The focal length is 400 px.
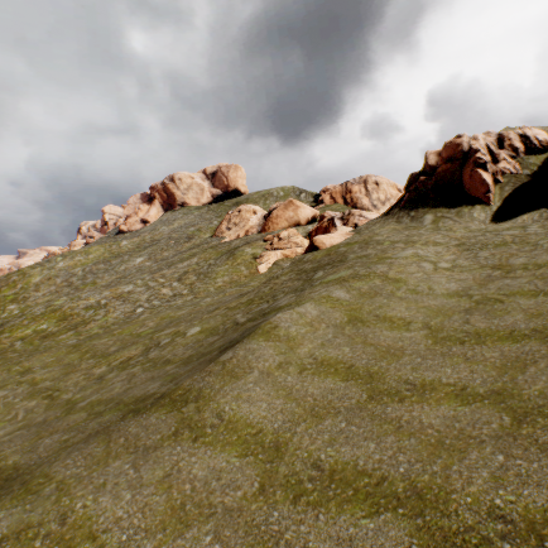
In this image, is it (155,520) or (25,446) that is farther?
(25,446)

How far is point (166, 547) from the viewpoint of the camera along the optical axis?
636 centimetres

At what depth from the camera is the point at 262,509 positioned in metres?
6.53

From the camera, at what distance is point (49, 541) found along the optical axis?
279 inches

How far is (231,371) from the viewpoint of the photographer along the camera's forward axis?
37.3 ft

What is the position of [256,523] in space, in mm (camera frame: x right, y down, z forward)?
(-210, 3560, 6268)

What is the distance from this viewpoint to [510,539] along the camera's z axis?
4.51 m

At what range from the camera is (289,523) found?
607cm

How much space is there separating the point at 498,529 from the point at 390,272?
13131 millimetres

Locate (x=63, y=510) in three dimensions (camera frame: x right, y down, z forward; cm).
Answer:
(-356, 401, 771)

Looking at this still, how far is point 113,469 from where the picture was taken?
28.3 ft

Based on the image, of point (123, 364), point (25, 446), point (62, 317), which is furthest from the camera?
point (62, 317)

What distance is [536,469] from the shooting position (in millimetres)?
5473

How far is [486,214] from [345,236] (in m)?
9.48

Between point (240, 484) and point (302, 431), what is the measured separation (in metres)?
1.63

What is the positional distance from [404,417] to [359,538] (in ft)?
9.57

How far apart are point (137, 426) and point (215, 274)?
121 feet

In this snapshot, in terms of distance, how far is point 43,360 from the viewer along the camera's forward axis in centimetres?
2611

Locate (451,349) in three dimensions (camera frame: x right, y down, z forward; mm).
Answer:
(4602, 1910, 10326)

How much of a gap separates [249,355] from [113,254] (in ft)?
245

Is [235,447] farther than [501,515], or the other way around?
[235,447]

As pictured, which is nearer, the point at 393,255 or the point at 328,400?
the point at 328,400

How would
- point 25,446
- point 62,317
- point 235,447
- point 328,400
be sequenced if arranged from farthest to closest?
point 62,317 > point 25,446 > point 328,400 > point 235,447
